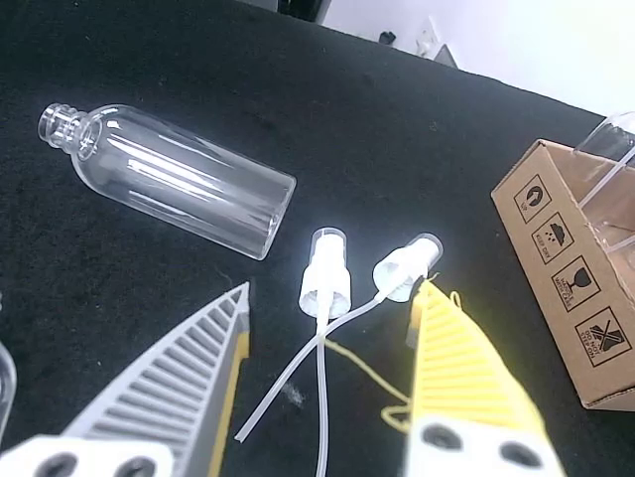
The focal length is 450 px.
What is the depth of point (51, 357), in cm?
17.1
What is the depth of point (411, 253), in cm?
24.8
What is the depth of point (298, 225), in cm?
25.2
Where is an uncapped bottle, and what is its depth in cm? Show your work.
Pixel: (180, 179)
Edge pixels: (41, 117), (280, 222)
Apparent span = √((280 - 41)² + (222 - 117)²) = 261 px
Actual span ≈ 12.1 cm
Distance from the camera = focal length · actual span / apparent span = 450 · 12.1 / 261 = 20.9 cm
